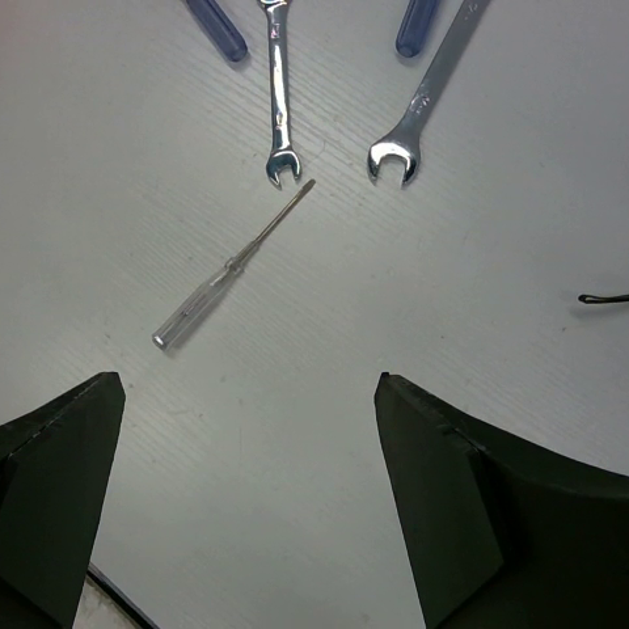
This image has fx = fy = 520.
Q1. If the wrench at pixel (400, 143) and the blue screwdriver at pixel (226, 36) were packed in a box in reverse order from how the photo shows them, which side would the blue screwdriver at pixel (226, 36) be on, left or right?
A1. Right

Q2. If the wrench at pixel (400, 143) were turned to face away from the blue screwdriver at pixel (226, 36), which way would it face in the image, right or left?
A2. Right

